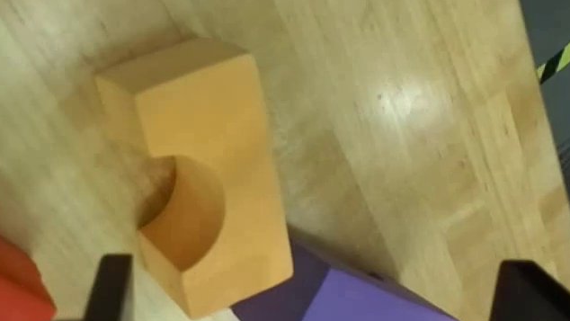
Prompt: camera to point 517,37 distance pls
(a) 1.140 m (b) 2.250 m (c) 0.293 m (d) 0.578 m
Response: (c) 0.293 m

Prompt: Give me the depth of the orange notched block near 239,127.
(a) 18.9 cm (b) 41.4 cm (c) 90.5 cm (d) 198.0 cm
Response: (a) 18.9 cm

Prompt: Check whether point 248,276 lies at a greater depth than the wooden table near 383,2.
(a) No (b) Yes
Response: (a) No

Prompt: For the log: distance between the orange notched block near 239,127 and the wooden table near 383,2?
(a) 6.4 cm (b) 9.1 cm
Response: (b) 9.1 cm

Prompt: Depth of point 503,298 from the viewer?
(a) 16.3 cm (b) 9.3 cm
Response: (a) 16.3 cm

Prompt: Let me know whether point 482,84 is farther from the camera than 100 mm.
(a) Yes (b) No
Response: (a) Yes

